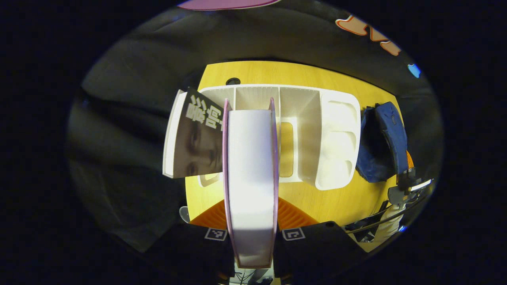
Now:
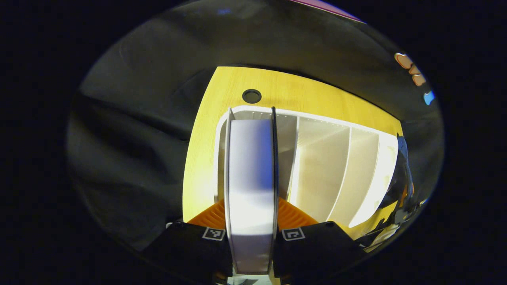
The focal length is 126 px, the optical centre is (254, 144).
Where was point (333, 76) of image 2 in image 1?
[305, 56]
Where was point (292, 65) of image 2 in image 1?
[264, 53]
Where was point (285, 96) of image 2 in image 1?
[261, 79]
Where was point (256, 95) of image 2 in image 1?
[235, 81]
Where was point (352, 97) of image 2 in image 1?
[333, 73]
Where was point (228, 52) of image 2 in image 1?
[210, 52]
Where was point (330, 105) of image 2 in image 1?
[306, 82]
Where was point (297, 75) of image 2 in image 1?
[273, 60]
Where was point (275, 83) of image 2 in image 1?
[252, 70]
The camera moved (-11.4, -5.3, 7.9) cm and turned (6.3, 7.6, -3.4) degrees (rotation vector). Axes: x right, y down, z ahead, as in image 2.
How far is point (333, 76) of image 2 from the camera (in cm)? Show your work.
Same point in image 1: (305, 56)
Lens distortion: too large to triangulate
Depth by eye: about 31.8 cm
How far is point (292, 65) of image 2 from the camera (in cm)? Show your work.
Same point in image 1: (264, 53)
Lens distortion: too large to triangulate
Depth by eye: about 32.5 cm
